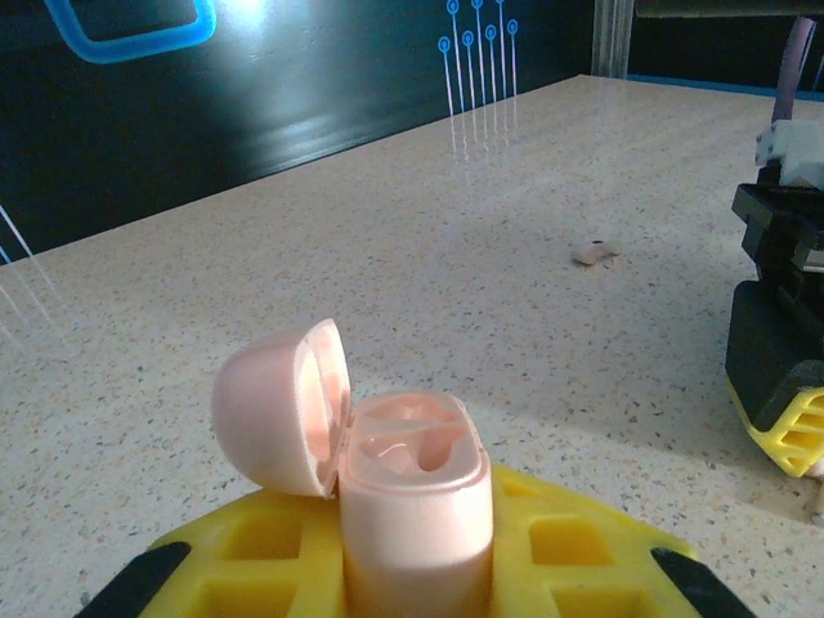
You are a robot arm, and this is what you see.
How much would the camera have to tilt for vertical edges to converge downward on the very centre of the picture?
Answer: 55°.
